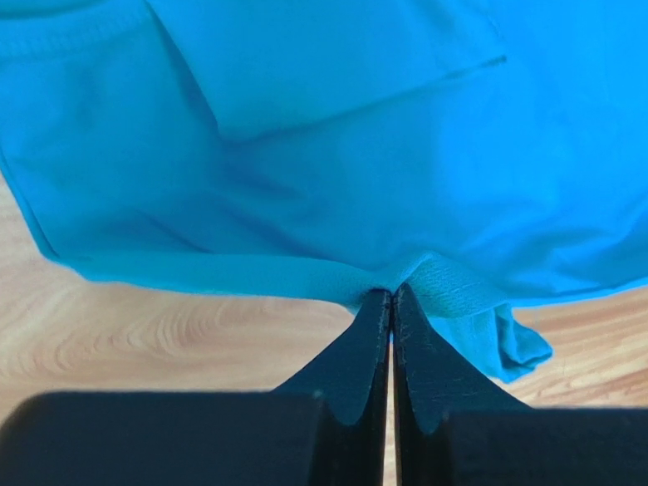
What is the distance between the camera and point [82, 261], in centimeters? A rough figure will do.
Depth: 24 cm.
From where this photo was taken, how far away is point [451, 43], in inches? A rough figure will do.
Depth: 10 in.
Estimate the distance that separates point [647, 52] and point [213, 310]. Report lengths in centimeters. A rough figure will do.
Around 28 cm, point to point.
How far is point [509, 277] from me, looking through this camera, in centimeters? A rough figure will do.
Depth: 30 cm.
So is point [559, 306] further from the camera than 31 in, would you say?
no
